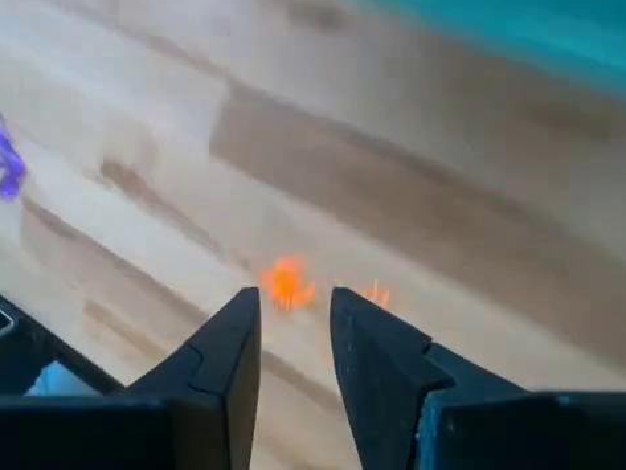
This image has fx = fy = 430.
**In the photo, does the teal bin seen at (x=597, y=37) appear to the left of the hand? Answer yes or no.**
no

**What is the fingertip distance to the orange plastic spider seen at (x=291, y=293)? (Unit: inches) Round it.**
5 in

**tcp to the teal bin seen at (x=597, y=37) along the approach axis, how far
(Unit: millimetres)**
71 mm

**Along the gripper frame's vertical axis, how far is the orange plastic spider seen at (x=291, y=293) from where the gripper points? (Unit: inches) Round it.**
2 in down

